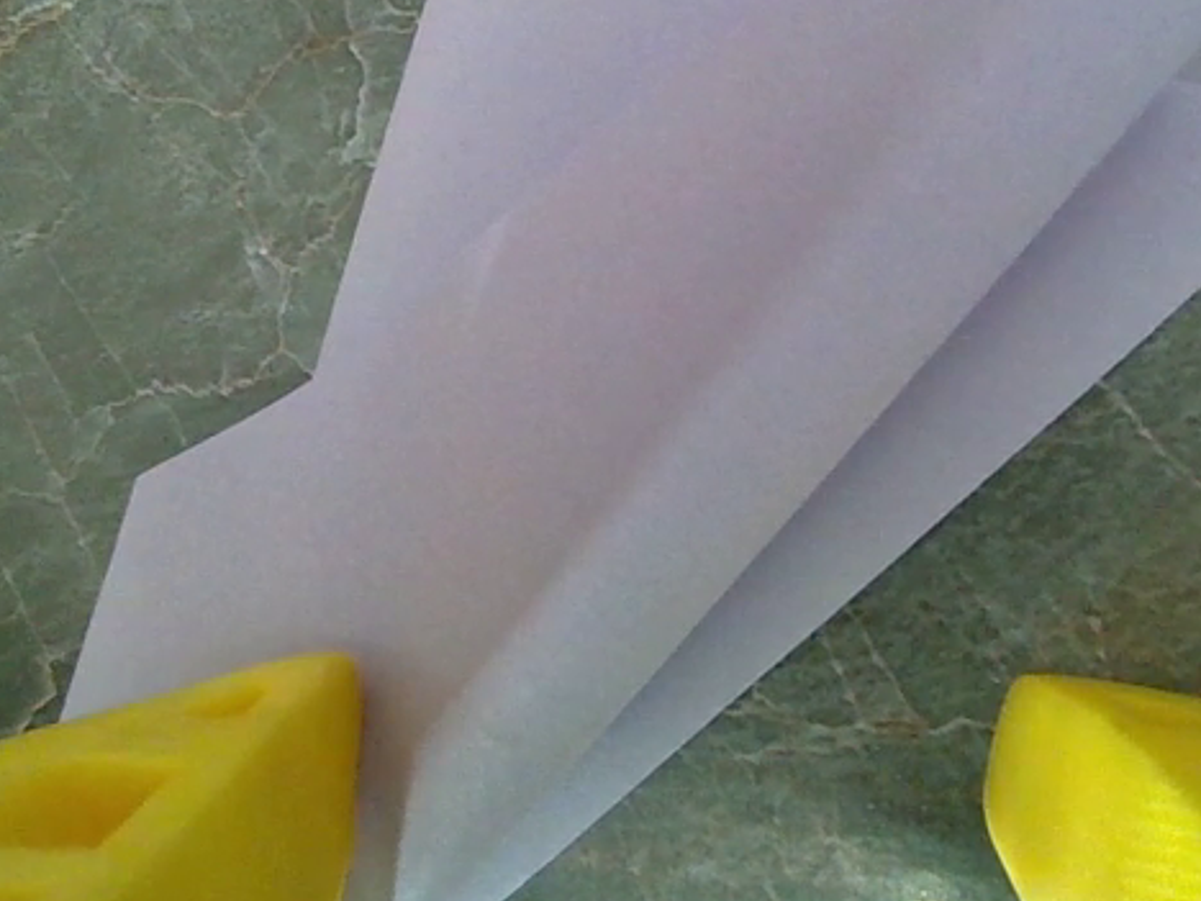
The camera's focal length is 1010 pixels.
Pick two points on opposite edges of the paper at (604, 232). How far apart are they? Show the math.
Real span ~ 7.1 cm
Endpoints: (419, 23), (895, 561)
Span in pixels = sqrt((895 - 419)**2 + (561 - 23)**2) = 718 px
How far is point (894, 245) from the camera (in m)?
0.09
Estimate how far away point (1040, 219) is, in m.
0.08
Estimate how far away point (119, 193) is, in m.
0.12
